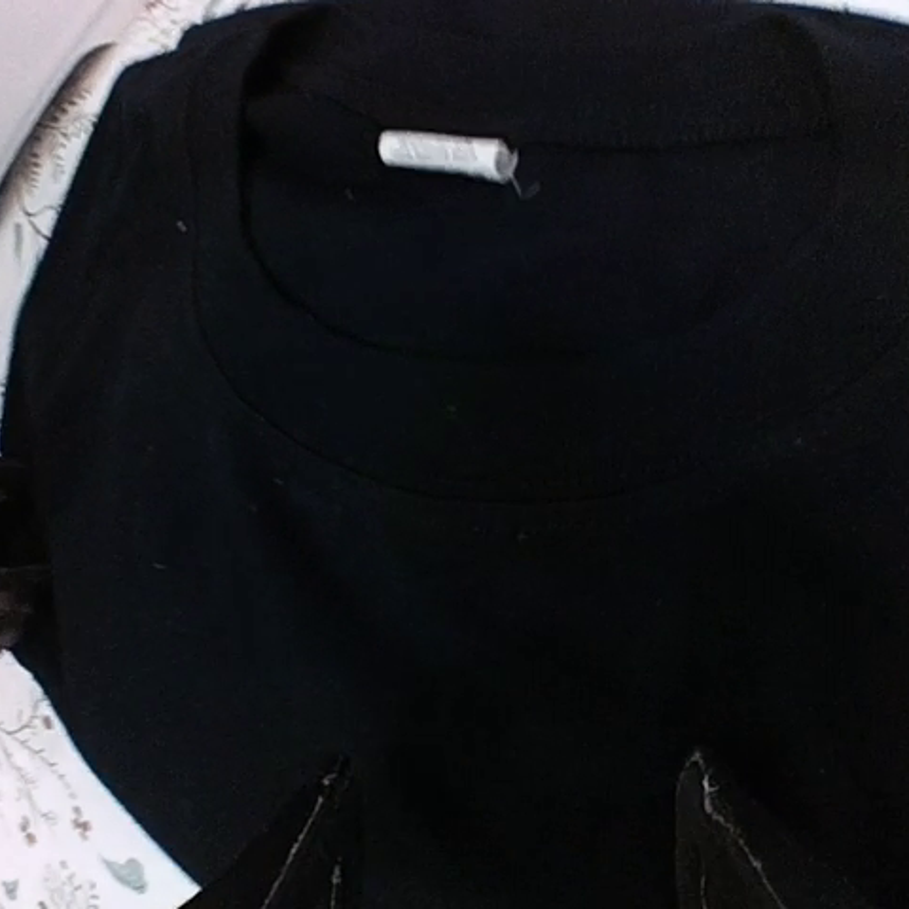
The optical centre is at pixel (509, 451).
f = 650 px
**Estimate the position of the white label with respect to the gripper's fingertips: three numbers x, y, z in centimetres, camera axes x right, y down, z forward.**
-0.5, -10.9, 2.4

